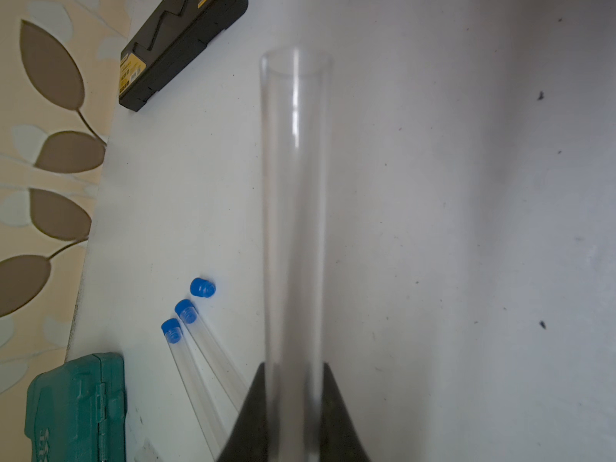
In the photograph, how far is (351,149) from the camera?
0.183 metres

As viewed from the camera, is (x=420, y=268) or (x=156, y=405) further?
(x=156, y=405)

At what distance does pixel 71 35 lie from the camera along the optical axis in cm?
40.6

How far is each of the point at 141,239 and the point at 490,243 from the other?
369 millimetres

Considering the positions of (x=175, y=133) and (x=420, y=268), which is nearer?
(x=420, y=268)

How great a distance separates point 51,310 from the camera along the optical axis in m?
0.428

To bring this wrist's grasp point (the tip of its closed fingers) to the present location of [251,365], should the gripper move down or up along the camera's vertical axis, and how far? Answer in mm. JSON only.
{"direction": "down", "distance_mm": 52}

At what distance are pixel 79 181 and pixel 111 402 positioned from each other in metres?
0.359

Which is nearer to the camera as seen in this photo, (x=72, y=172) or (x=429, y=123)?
(x=429, y=123)

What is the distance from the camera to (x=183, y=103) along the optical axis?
1.029 ft

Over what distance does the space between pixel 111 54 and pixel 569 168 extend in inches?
25.38

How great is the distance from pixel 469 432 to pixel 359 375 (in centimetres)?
5.8

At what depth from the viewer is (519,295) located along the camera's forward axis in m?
0.128

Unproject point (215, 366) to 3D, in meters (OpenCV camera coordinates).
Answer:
(-0.084, 0.114, 0.229)

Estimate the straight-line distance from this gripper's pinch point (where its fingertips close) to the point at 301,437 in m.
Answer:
0.031

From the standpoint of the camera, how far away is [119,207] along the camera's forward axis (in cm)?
38.0

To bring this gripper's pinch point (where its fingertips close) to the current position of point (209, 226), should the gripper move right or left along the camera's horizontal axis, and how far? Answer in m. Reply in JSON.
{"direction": "left", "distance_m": 0.096}

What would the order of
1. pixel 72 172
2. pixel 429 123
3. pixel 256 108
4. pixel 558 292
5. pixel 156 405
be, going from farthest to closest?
pixel 72 172, pixel 156 405, pixel 256 108, pixel 429 123, pixel 558 292

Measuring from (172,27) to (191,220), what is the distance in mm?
222

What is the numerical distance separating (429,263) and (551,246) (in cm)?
5.1

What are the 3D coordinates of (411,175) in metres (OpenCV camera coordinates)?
(0.062, -0.031, 0.159)

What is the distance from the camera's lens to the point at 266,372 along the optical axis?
7.7 cm

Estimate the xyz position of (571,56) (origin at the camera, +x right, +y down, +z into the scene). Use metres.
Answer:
(0.124, -0.077, 0.128)

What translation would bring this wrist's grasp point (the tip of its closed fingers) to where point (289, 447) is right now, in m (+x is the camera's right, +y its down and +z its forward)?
(0.000, 0.002, -0.029)

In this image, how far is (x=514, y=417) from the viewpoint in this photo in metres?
0.124

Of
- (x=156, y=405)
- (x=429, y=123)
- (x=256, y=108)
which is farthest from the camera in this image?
(x=156, y=405)

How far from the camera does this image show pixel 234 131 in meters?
0.254
